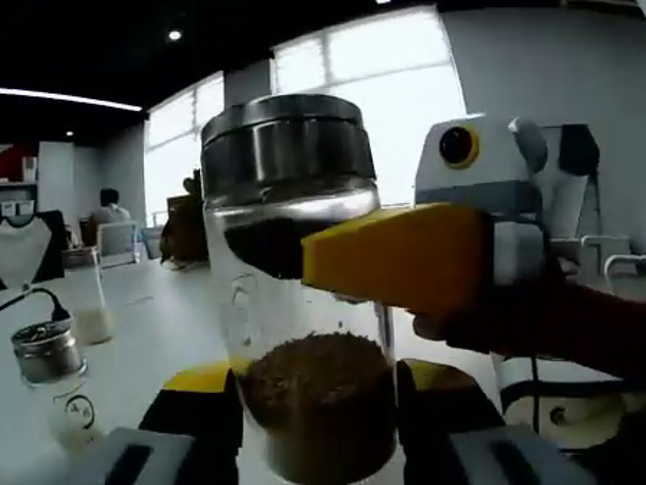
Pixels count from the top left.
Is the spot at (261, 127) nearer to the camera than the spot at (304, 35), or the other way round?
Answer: The spot at (261, 127) is nearer.
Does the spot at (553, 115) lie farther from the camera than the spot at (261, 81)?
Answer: Nope
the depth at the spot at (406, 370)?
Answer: It's 0.3 ft away.
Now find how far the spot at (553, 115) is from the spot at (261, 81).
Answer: I'd say 8.6 ft.
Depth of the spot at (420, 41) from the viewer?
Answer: 6.7 ft from the camera.
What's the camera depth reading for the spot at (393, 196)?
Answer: Around 7.7 ft.
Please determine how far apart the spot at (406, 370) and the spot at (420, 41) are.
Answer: Just about 9.0 ft.
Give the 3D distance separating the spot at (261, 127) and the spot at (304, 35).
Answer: Estimated: 9.9 ft.
